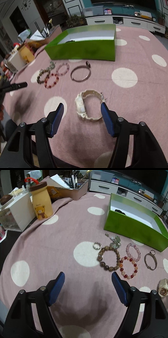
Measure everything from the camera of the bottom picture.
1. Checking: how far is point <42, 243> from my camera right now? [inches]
8 inches
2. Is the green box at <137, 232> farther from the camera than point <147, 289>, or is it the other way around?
the green box at <137, 232>
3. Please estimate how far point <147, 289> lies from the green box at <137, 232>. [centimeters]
17 centimeters
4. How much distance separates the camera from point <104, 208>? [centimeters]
31 centimeters
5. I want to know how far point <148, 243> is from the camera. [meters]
0.21 meters
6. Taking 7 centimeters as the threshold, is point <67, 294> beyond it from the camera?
yep
